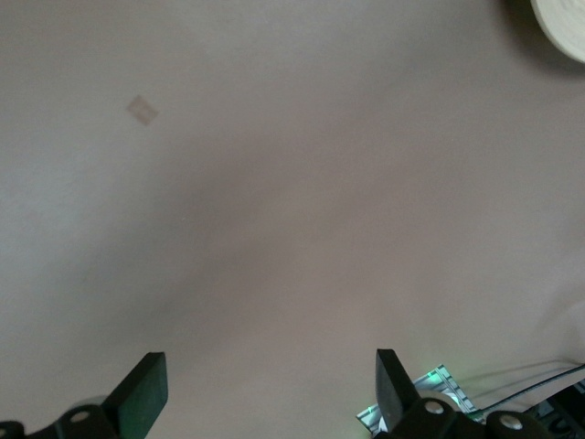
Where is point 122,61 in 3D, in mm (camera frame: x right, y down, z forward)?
(-192, -180, 391)

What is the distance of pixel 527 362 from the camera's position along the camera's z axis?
2.205 ft

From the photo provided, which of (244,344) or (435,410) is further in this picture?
(244,344)

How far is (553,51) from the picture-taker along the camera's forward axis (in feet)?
1.473

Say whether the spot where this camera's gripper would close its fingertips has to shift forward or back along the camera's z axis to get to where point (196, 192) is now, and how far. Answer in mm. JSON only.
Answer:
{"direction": "forward", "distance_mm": 293}

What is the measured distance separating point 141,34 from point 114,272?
0.304m

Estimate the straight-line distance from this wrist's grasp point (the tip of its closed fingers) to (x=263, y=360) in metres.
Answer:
0.452

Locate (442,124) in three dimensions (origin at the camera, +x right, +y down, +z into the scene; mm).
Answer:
(196, -131, 468)

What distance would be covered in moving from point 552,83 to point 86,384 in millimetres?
808

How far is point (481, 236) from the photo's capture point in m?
0.545

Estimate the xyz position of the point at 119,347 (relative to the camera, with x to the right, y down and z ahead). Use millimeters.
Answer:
(-269, 190, 537)

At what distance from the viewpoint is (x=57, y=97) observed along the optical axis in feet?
1.299

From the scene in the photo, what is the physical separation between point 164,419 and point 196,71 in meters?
0.561

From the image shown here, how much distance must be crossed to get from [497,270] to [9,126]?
2.312 feet

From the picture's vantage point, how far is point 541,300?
614 mm

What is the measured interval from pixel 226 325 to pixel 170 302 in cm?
9.1

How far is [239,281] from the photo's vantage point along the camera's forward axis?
1.701 feet

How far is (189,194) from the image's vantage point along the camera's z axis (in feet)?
1.502

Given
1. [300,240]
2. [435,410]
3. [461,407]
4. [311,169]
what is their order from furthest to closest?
[461,407]
[300,240]
[311,169]
[435,410]

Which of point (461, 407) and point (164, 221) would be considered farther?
point (461, 407)

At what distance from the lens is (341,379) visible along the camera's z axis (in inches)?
24.51

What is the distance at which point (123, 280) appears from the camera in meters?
0.494

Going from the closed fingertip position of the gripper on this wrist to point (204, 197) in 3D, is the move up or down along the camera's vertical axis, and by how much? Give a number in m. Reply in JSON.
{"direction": "up", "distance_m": 0.097}

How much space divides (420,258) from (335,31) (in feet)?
1.121

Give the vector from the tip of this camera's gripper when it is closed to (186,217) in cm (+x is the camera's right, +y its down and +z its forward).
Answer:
(-13.5, -7.1, 30.5)

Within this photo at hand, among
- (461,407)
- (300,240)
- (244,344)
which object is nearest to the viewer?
(300,240)

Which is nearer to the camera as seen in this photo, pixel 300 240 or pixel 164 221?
pixel 164 221
